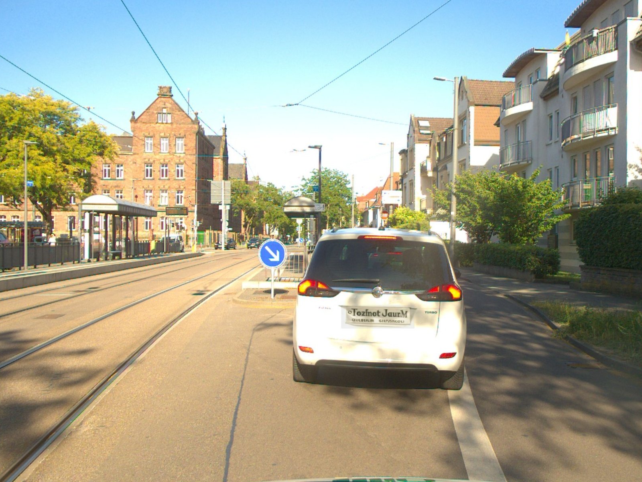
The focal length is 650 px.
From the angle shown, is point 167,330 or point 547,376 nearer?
point 547,376

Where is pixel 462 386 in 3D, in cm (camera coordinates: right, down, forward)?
(145, 141, 659)

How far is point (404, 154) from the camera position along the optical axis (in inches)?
2947

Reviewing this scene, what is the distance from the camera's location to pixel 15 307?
1457 centimetres

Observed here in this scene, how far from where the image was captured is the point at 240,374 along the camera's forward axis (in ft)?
24.2

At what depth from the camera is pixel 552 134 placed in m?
33.3

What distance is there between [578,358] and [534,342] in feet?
4.15

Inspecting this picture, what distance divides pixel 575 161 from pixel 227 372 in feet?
86.2

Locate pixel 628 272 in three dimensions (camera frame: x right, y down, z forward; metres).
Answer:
(7.90, 0.76, 16.33)

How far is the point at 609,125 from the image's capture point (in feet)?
83.6

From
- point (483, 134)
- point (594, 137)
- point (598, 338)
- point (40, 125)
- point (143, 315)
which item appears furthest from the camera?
point (40, 125)

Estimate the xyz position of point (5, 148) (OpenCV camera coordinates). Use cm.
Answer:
(-2468, -692, 5175)

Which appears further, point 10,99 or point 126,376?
point 10,99

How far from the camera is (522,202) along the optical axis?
26.9 meters

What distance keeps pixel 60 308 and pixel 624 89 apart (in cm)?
2148

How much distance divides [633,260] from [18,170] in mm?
48105

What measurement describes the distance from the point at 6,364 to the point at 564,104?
28.4 m

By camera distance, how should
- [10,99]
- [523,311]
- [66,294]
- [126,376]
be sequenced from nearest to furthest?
[126,376]
[523,311]
[66,294]
[10,99]

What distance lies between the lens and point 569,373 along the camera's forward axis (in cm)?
776

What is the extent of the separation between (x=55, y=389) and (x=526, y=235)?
988 inches

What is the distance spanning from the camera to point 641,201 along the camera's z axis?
16907mm

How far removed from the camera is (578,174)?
28.9 metres

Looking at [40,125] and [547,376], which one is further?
[40,125]
